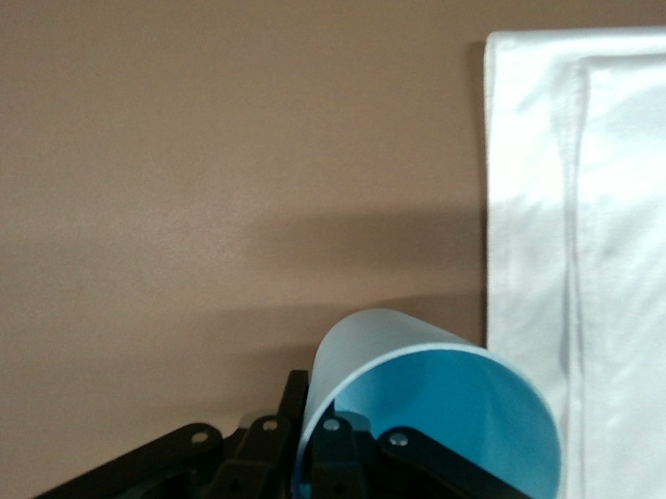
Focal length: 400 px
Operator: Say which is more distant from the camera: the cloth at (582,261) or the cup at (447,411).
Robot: The cloth
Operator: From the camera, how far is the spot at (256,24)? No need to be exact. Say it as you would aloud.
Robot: Twenty centimetres
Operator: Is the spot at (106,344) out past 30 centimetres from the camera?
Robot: No
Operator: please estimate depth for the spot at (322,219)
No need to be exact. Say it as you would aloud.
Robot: Twenty-one centimetres
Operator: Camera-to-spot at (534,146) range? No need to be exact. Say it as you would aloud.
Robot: Twenty-one centimetres
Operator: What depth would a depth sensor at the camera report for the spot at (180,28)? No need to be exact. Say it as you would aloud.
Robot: Twenty centimetres
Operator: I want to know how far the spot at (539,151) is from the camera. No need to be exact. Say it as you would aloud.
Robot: Twenty-one centimetres
